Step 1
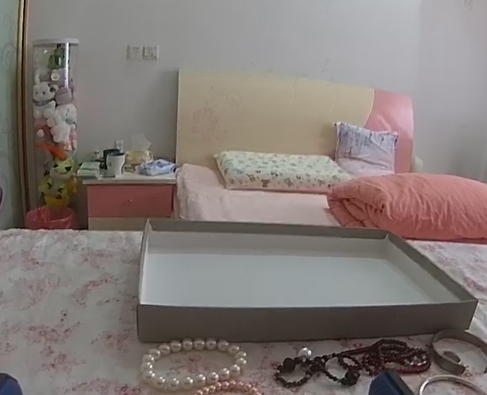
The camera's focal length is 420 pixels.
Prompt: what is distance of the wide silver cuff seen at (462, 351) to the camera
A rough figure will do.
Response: 0.3 meters.

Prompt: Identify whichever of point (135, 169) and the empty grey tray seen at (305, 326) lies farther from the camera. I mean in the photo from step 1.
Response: Point (135, 169).

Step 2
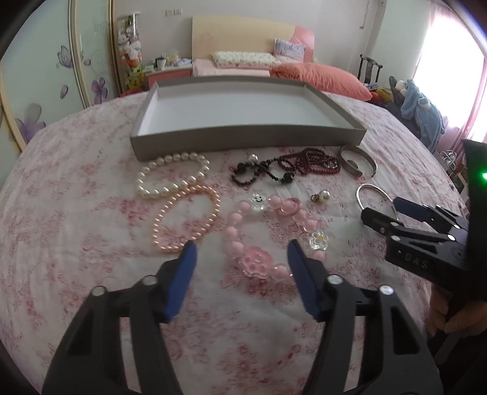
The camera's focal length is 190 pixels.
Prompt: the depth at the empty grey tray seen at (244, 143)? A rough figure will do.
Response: 0.2 meters.

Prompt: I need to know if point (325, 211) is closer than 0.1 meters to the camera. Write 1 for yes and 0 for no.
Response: 0

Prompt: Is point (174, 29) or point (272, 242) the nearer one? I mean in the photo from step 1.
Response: Point (272, 242).

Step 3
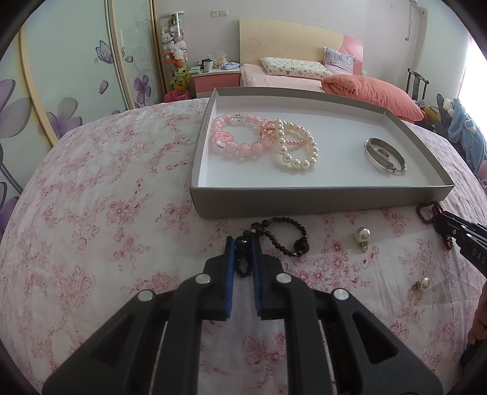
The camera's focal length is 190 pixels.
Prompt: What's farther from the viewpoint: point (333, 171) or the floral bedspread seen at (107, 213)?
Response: Point (333, 171).

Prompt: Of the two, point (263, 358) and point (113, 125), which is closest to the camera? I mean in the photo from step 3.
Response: Point (263, 358).

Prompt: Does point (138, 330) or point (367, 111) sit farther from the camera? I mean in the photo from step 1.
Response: Point (367, 111).

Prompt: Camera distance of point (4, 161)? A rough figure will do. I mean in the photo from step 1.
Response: 1.9 meters.

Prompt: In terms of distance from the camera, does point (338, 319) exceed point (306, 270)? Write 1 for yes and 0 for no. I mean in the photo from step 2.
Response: 0

